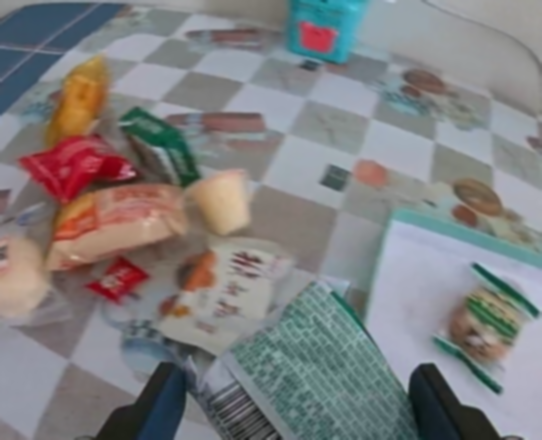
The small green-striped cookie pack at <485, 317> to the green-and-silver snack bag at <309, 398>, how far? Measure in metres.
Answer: 0.192 m.
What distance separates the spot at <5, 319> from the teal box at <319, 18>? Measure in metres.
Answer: 0.396 m.
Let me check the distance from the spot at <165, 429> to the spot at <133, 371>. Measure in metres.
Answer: 0.156 m.
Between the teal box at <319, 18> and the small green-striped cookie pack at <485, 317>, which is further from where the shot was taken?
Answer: The teal box.
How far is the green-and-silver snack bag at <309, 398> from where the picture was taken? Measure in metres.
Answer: 0.095 m.
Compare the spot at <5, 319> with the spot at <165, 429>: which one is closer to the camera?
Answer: The spot at <165, 429>.
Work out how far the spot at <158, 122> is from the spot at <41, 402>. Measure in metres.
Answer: 0.217 m.
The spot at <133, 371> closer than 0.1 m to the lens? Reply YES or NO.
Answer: NO.
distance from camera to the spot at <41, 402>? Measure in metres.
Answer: 0.205 m.
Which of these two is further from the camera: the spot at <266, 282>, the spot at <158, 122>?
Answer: The spot at <158, 122>.
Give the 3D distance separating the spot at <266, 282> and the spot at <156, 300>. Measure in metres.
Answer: 0.076 m.
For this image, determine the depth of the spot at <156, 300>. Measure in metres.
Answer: 0.253 m.
